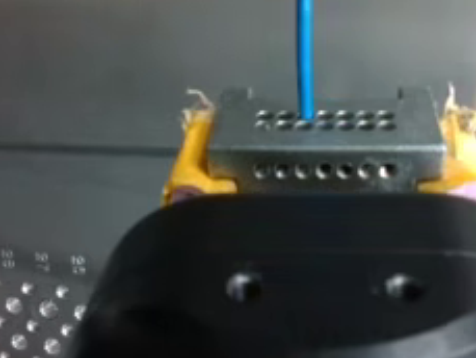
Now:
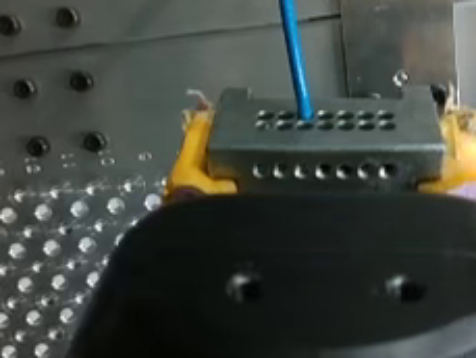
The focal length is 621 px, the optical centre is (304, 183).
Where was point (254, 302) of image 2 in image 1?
on the gripper
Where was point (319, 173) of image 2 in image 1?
moved
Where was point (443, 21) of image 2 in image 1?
out of view
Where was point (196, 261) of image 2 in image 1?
on the gripper
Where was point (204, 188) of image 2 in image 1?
moved
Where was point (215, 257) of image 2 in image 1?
on the gripper
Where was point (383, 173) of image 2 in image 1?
moved
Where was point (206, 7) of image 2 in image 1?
out of view
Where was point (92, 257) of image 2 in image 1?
out of view
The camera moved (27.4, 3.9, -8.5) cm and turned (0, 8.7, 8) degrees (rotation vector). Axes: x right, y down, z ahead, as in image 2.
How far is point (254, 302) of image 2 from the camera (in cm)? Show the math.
Same point in image 1: it moves with the camera, so can't triangulate
Estimated depth ≈ 7.6 cm
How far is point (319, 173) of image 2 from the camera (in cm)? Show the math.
Same point in image 1: it moved, so can't triangulate
Estimated depth ≈ 12.5 cm
